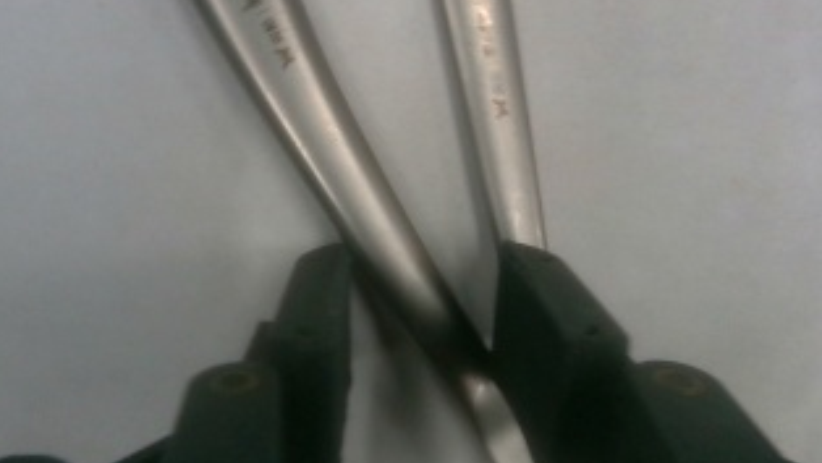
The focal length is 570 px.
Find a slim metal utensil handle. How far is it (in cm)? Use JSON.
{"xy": [480, 74], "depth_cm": 10.5}
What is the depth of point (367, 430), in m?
0.113
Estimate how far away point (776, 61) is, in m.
0.116
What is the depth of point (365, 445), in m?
0.114
